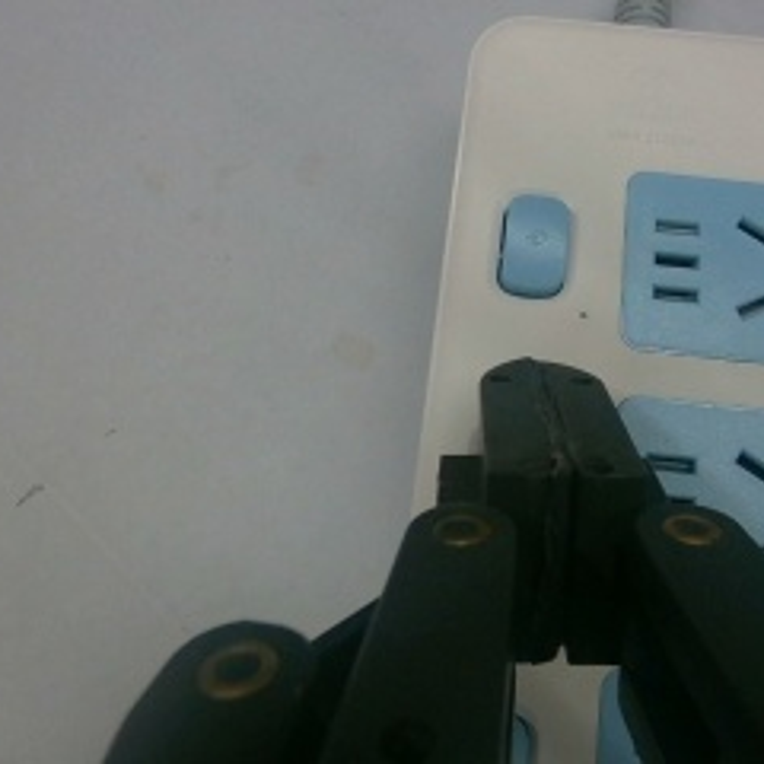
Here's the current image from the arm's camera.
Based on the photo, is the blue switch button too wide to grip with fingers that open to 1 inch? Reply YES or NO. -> NO
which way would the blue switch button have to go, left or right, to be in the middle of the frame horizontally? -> left
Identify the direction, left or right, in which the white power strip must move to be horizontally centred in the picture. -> left
